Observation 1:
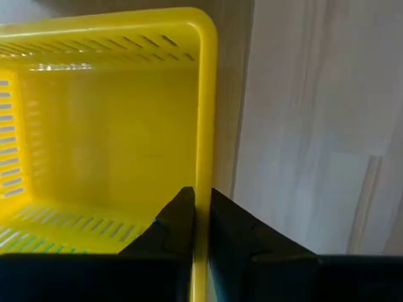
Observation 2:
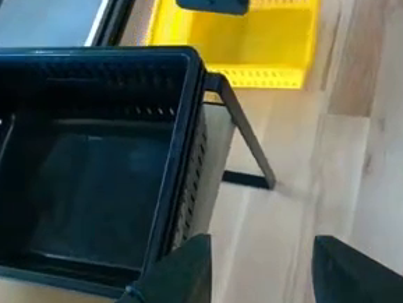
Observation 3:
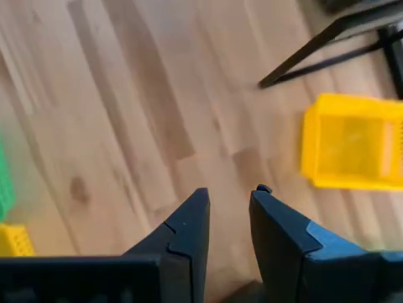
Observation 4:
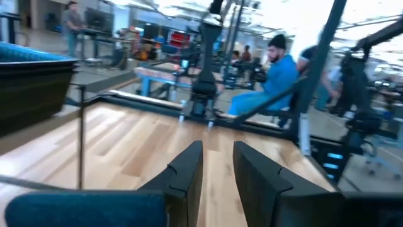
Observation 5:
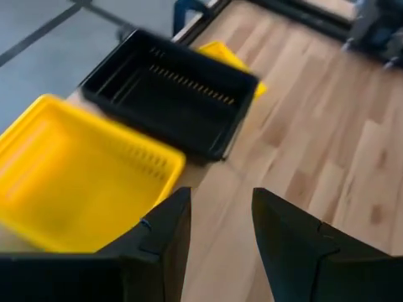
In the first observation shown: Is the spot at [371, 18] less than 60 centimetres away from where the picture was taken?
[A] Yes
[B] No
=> [A] Yes
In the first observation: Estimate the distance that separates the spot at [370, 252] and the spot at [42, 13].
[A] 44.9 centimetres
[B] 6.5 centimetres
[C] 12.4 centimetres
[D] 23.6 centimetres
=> [A] 44.9 centimetres
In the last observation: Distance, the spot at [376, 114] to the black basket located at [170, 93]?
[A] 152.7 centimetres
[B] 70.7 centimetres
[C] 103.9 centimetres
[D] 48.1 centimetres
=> [D] 48.1 centimetres
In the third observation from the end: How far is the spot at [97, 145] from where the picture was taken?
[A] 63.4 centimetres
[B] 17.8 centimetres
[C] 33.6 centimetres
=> [C] 33.6 centimetres
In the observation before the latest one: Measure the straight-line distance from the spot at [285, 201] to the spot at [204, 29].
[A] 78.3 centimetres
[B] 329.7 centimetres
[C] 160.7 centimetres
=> [A] 78.3 centimetres
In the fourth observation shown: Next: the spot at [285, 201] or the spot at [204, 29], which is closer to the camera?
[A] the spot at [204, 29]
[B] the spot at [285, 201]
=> [B] the spot at [285, 201]
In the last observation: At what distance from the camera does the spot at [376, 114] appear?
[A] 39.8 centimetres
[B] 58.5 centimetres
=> [B] 58.5 centimetres
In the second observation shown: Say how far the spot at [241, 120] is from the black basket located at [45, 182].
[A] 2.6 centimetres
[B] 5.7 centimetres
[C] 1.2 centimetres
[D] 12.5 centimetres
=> [D] 12.5 centimetres
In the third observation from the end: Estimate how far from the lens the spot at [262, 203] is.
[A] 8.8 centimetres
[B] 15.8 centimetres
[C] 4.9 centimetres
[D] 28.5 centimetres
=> [A] 8.8 centimetres
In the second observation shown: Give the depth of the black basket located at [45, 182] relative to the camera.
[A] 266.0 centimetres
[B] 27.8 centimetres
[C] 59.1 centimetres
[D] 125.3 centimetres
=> [B] 27.8 centimetres
